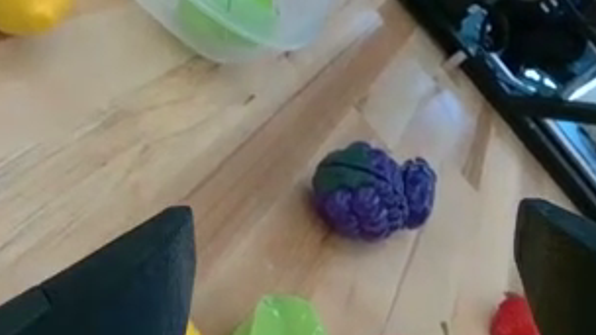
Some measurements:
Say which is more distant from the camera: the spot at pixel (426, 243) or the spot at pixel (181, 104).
spot at pixel (426, 243)
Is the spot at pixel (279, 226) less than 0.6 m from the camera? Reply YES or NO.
YES
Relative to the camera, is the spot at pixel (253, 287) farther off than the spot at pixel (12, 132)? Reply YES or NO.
YES
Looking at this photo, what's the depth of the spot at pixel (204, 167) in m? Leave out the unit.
0.305
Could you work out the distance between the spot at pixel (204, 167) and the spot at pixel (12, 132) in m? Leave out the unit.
0.093
